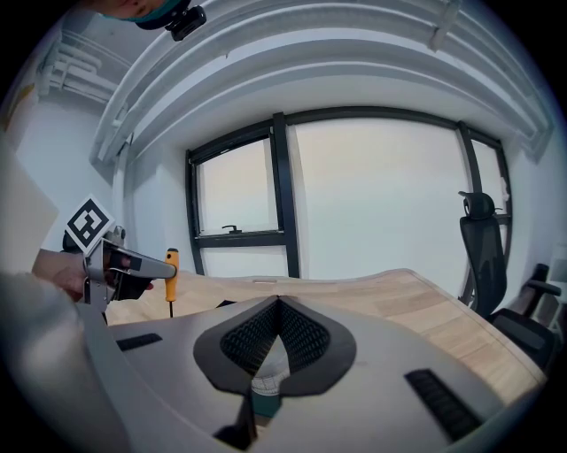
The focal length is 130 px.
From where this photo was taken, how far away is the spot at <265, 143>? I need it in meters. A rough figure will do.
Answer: about 0.86 m
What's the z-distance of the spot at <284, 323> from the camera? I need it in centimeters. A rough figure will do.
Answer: about 9 cm
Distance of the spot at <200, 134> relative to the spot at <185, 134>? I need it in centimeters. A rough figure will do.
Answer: about 12 cm
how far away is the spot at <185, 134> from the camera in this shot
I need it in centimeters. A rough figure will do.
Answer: about 77 cm
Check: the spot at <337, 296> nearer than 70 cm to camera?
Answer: yes
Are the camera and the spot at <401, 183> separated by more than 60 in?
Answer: no
